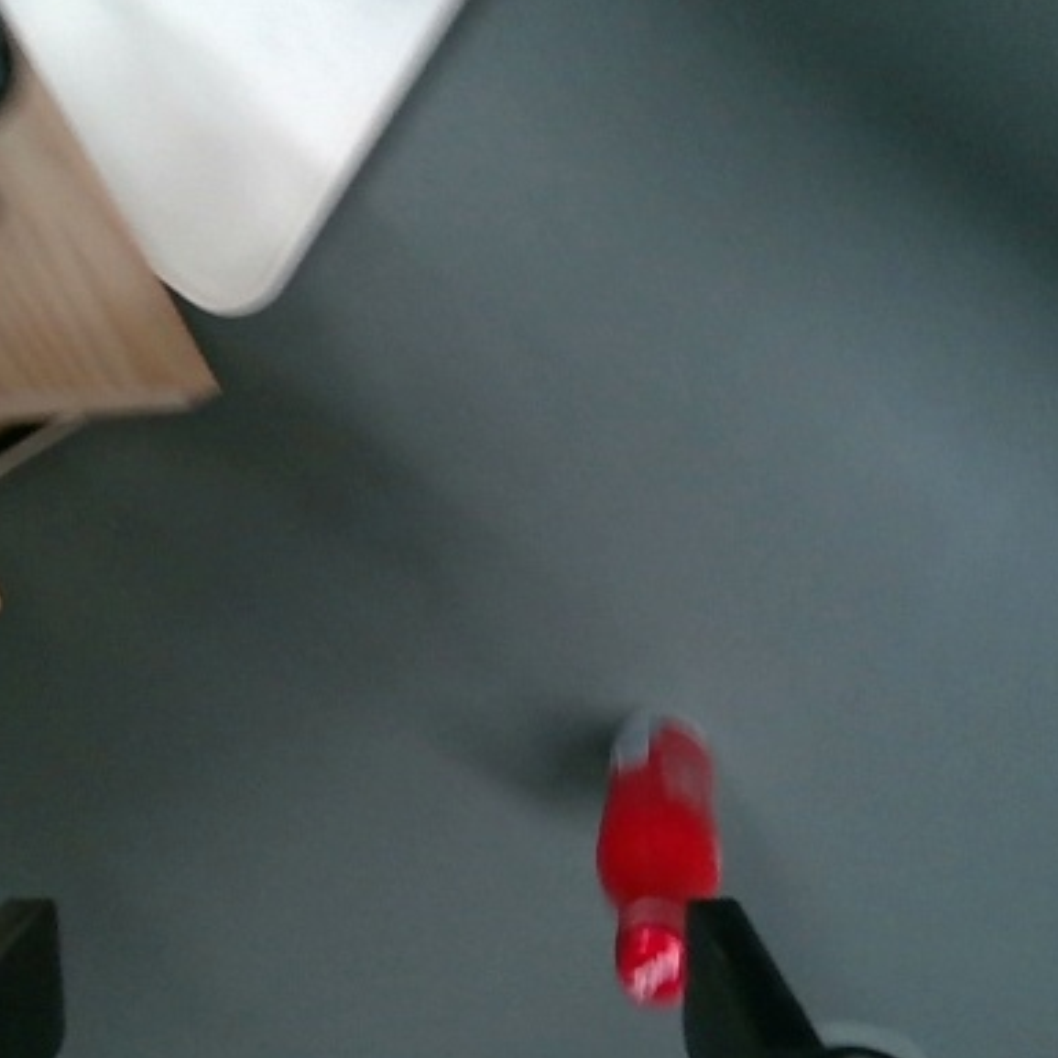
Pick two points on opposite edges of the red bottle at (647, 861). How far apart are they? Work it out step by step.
True size: about 5.0 cm
Opposite edges: (597, 861), (718, 861)
Size in pixels = 718 - 597 = 121 px
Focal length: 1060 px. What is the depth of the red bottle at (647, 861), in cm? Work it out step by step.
Distance = focal length * true size / size in pixels = 1060 * 5.0 / 121 = 43.8 cm
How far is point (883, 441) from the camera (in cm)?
49.9
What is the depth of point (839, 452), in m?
0.504
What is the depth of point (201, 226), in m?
0.541
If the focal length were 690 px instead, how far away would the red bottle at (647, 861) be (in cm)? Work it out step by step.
Distance = focal length * true size / size in pixels = 690 * 5.0 / 121 = 28.5 cm
